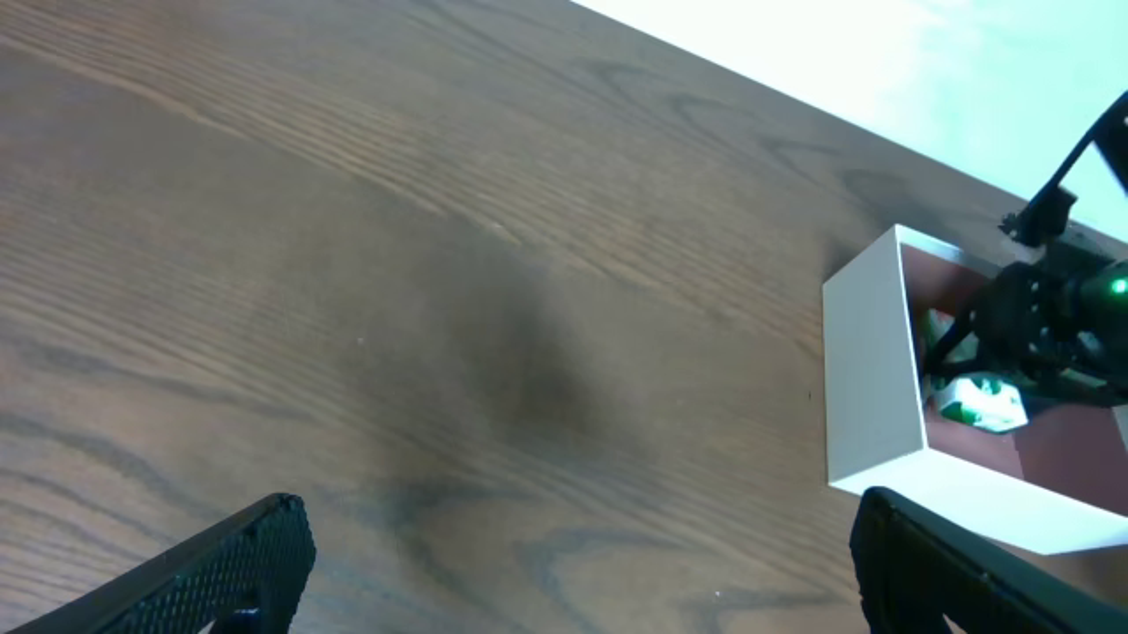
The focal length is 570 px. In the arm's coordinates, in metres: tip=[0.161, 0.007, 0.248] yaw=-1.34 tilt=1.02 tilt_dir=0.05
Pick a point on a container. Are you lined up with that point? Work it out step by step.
Container: at (873, 377)
Spot straight below the gripper: (429, 614)
Offset right in the picture ≈ 0.289 m
Offset up in the picture ≈ 0.154 m
Picture right, in the arm's axes = (cos(yaw), sin(yaw)) = (cos(-1.34), sin(-1.34)) = (0.229, -0.973)
Picture up, in the arm's axes = (-sin(yaw), cos(yaw)) = (0.973, 0.229)
Move = offset right × picture right + offset up × picture up = 0.289 × (0.229, -0.973) + 0.154 × (0.973, 0.229) = (0.216, -0.246) m
Target = tip + move = (0.161, 0.007) + (0.216, -0.246) = (0.377, -0.239) m
Distance to move = √(0.216² + (-0.246)²) = 0.327 m
Lined up (within 0.02 m)? 0.327 ≥ 0.02, so no
